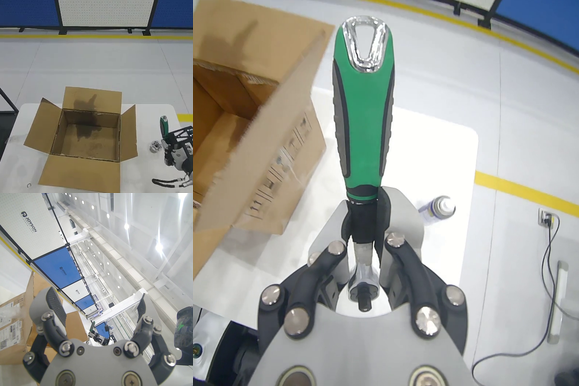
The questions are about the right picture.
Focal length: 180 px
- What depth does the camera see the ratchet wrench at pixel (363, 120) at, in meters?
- The ratchet wrench at pixel (363, 120) sits about 0.085 meters away.
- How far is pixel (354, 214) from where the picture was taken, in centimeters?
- The camera is 11.4 centimeters from pixel (354, 214).
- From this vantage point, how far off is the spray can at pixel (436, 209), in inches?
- It's about 12.7 inches away.
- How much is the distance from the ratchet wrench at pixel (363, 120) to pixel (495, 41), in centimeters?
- It's about 247.5 centimeters.
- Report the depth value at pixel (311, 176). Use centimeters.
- It's 40.5 centimeters away.
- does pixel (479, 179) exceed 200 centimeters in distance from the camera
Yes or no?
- No
